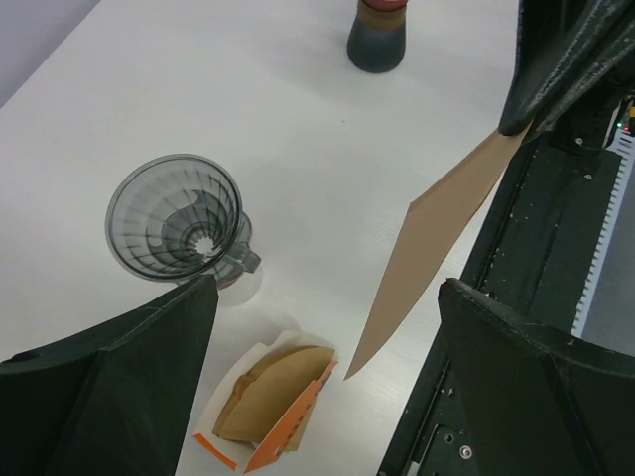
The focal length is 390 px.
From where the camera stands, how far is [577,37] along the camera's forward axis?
12.8cm

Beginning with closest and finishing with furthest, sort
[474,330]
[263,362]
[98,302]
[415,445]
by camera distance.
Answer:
1. [474,330]
2. [263,362]
3. [415,445]
4. [98,302]

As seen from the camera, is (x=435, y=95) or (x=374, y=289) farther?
(x=435, y=95)

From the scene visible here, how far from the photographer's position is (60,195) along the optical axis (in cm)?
52.9

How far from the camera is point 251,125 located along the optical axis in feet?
1.850

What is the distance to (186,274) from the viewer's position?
0.281 m

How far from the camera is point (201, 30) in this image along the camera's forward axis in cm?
62.0

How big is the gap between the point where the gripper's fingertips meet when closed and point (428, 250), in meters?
0.053

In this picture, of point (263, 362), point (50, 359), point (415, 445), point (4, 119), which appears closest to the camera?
point (50, 359)

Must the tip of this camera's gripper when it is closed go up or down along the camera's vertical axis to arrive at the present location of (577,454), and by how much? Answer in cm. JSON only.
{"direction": "down", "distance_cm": 1.9}

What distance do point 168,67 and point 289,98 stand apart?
0.651 feet

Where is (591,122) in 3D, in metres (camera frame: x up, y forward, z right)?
(0.167, 0.549, 0.386)

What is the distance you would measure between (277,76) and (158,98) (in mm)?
182

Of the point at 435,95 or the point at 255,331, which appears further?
the point at 435,95

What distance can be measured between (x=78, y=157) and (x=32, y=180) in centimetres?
6.9

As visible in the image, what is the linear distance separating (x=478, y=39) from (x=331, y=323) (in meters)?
0.507

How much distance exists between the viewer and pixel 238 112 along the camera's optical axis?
571 mm

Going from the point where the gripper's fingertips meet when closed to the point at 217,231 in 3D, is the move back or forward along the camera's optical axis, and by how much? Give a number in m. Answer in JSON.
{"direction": "forward", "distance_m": 0.202}

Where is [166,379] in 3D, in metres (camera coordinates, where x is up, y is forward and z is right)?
(-0.039, 0.105, -0.043)

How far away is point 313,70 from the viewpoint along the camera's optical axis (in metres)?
0.594

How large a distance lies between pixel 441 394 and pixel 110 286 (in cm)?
42.7

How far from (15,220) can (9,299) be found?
109 millimetres

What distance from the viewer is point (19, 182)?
1.757ft

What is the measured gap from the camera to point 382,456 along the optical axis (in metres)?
0.430

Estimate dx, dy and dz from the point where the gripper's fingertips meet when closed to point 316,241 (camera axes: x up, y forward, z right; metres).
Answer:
(0.015, 0.359, -0.010)

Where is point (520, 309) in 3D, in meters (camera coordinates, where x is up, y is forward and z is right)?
(-0.088, 0.478, 0.245)

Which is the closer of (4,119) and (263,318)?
(263,318)
